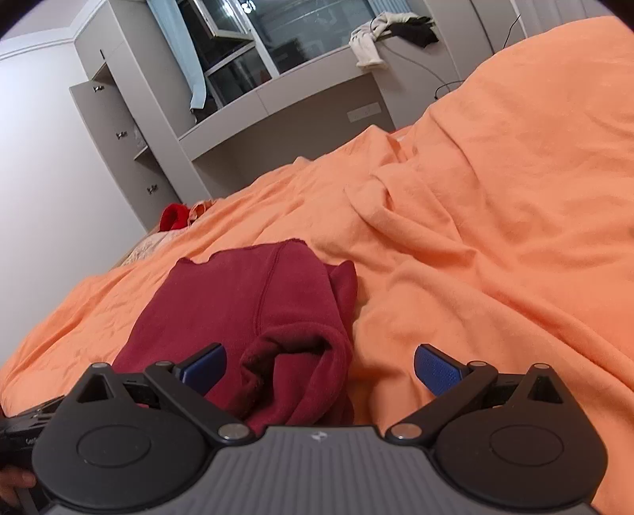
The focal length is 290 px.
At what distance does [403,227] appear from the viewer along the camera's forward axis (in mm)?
257

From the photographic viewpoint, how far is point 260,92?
1560 millimetres

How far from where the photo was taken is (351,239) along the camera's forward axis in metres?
0.314

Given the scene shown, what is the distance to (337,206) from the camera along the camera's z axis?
0.365 metres

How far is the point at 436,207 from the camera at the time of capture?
265 mm

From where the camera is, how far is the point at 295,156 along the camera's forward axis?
2308 mm

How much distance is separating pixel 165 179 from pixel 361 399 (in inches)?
106.52

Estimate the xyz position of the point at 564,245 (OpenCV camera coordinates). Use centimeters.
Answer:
(17.2, -2.3, 15.5)

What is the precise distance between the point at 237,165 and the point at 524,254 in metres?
2.590

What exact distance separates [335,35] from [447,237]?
101.62 inches

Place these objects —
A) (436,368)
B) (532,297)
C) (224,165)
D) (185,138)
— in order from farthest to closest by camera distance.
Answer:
(224,165), (185,138), (532,297), (436,368)

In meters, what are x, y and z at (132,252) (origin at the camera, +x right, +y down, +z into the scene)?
(-0.874, -0.117, 1.166)

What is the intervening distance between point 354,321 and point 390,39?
1.730 meters

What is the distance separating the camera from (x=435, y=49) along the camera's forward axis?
1200 mm

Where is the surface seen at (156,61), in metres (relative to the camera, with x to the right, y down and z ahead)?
(-1.307, -1.716, 1.597)

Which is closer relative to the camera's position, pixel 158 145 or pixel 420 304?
pixel 420 304

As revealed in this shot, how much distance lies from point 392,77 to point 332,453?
71.30 inches

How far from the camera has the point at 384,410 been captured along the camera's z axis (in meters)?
0.150

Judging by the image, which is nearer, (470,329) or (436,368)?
(436,368)

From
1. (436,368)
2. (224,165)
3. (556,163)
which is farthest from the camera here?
(224,165)

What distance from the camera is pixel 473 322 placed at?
0.150 metres

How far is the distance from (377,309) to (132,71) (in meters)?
2.495

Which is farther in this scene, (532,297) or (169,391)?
(532,297)
